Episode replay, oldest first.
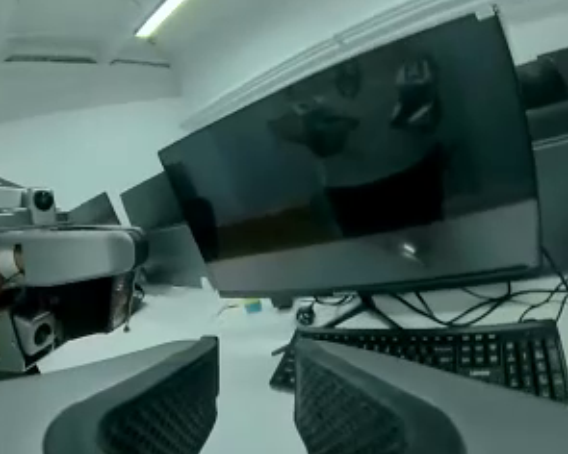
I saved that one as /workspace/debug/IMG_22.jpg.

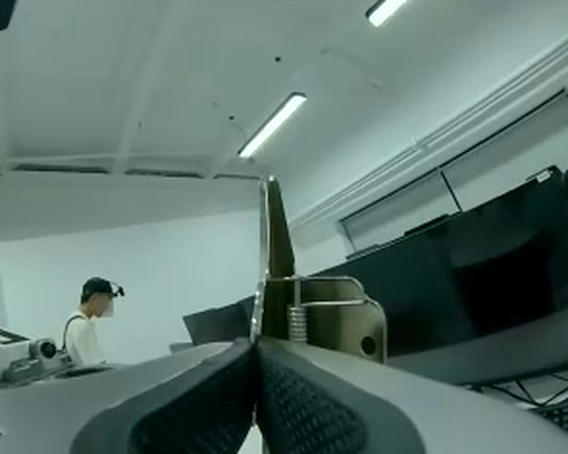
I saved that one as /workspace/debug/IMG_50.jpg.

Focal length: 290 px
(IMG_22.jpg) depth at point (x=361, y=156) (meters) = 0.41
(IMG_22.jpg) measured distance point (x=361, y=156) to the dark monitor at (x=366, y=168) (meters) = 0.02
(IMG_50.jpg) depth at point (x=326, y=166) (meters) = 4.48
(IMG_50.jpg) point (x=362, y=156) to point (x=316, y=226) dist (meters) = 1.53
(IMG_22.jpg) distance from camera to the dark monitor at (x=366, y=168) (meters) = 0.41
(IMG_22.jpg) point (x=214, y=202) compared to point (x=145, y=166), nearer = point (x=214, y=202)
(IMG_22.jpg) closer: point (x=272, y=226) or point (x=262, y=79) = point (x=272, y=226)
